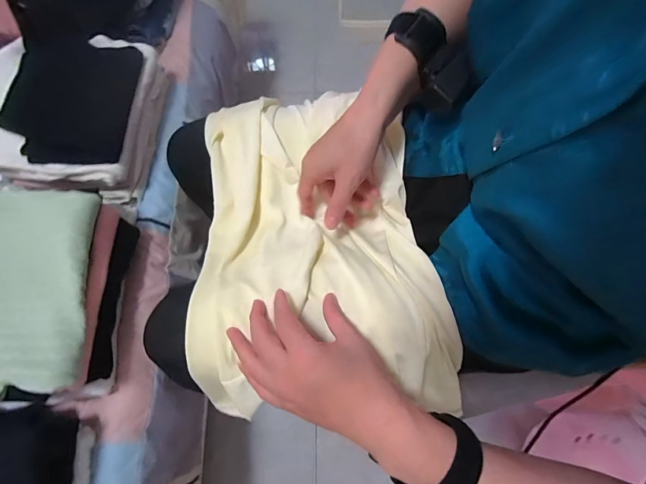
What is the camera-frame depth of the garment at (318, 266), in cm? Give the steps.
Opposite edges: (250, 101), (250, 418)
True size parallel to the image plane ≈ 36.0 cm
Size in the image = 418 - 101 = 317 px
Focal length ≈ 340 px
Distance = focal length · true size / size in the image = 340 · 36.0 / 317 = 38.6 cm
